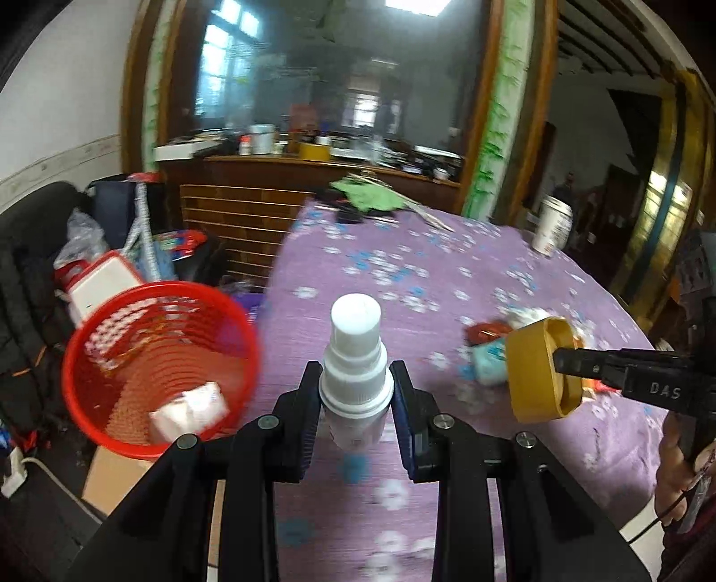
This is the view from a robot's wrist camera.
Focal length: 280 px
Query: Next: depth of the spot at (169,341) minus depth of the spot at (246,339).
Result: The gap is 3.8 cm.
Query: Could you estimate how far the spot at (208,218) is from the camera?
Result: Estimated at 96.7 cm.
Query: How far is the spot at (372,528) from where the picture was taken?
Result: The camera is 14.7 cm from the spot at (372,528).
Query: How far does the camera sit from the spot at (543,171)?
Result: It's 369.4 cm away.
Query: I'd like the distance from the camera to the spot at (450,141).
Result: 95.4 cm or so.
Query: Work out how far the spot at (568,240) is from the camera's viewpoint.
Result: It's about 264.5 cm away.
